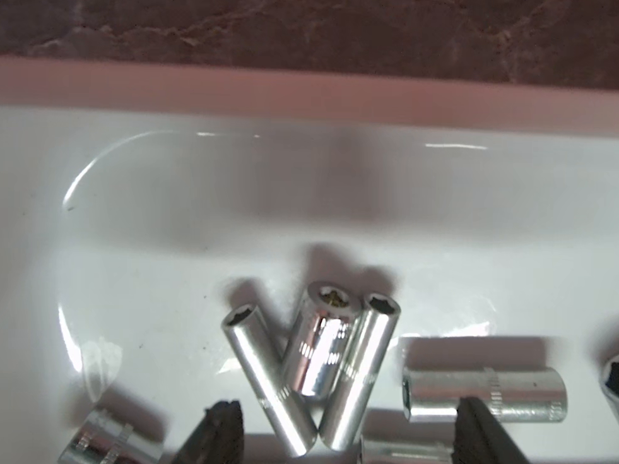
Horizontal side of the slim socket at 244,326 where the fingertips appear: right
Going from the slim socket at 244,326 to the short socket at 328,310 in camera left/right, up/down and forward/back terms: 1.0 inches to the right, 0.2 inches up and 0.1 inches back.
